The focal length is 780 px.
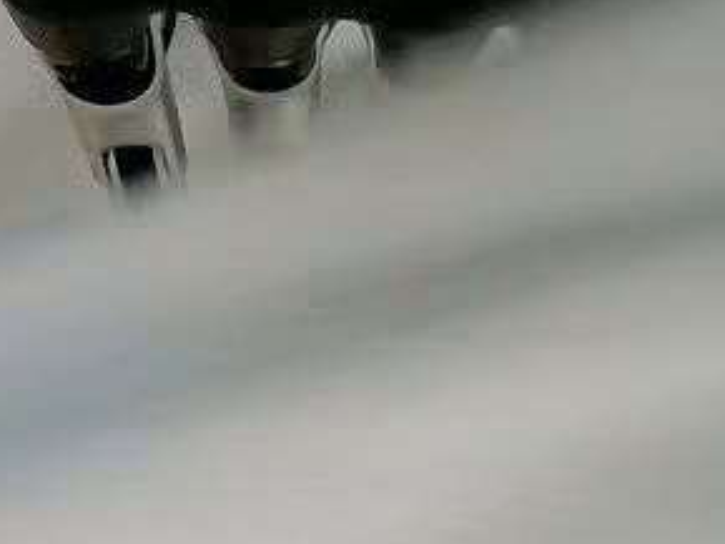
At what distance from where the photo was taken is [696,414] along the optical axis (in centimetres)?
14.7

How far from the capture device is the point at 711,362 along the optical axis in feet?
0.49

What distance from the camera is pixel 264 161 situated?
16.1 cm

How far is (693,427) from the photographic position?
146 mm
